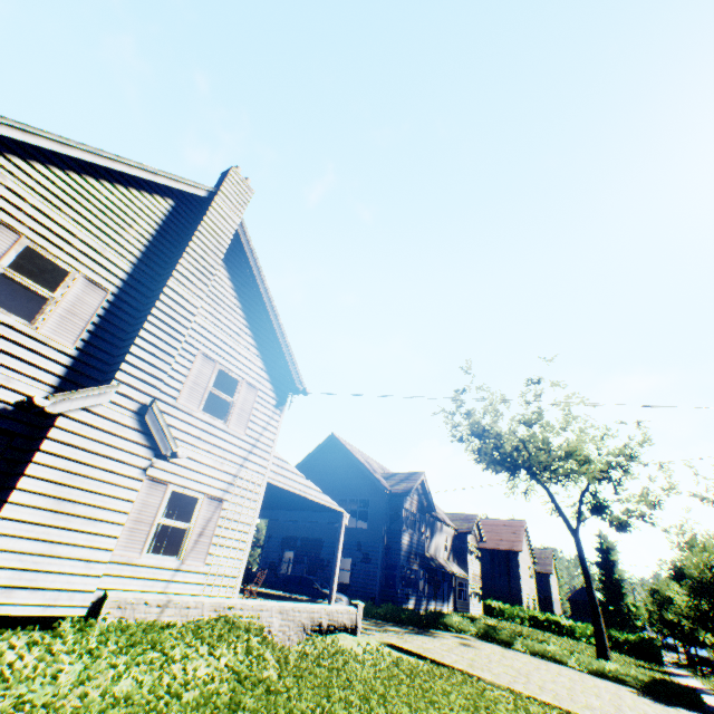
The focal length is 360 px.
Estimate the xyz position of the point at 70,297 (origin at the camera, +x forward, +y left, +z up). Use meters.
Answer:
(7.64, 6.13, 1.28)

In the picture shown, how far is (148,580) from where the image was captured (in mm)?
7984

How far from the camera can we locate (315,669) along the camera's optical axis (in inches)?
354

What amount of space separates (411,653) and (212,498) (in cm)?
949

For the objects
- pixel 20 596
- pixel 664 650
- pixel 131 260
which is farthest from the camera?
pixel 664 650

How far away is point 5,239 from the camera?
6.88m

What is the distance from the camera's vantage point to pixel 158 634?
7480 mm

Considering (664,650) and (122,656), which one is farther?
(664,650)

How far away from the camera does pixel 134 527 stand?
7898 mm

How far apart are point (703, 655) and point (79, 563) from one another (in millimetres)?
51564

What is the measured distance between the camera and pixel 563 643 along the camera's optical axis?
91.4ft

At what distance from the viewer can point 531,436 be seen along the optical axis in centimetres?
2902

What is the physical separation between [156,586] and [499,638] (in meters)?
19.3

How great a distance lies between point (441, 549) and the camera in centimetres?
3181

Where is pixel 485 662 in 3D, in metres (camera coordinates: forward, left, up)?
(13.59, -4.91, -11.62)

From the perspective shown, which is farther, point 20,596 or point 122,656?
point 122,656

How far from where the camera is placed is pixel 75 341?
7.57 meters

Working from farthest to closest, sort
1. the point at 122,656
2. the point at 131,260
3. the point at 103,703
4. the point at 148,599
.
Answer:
the point at 131,260 → the point at 148,599 → the point at 122,656 → the point at 103,703

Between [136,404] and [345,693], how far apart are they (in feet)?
26.1

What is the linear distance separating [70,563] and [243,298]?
8.08m

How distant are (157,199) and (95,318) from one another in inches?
158

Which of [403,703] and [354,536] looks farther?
[354,536]

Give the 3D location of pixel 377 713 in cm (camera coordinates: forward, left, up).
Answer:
(740, -43, -739)
